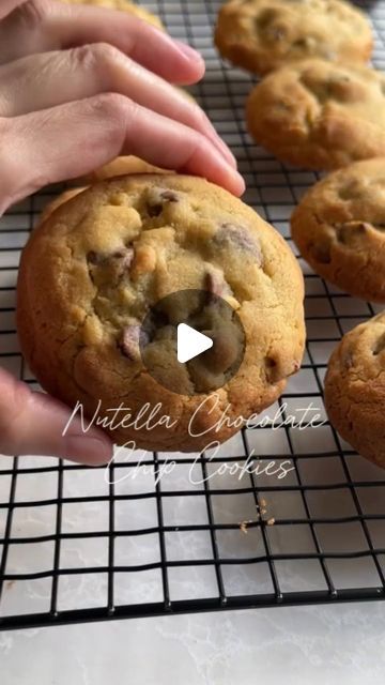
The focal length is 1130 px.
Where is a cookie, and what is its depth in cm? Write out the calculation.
Position in the image: (133, 277)
Endpoints: (21, 269), (304, 339)
Size in the image = √((304 − 21)² + (339 − 269)²) = 292 px
True size ≈ 7.7 cm
Depth = focal length × true size ÷ size in the image = 1130 × 7.7 ÷ 292 = 29.8 cm
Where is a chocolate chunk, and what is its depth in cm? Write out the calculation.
Position in the image: (239, 240)
Endpoints: (219, 229), (262, 255)
Size in the image = √((262 − 219)² + (255 − 229)²) = 50 px
True size ≈ 1.3 cm
Depth = focal length × true size ÷ size in the image = 1130 × 1.3 ÷ 50 = 29.4 cm
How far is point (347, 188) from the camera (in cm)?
38.9
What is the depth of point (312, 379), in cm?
37.3
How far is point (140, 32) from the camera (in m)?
0.372
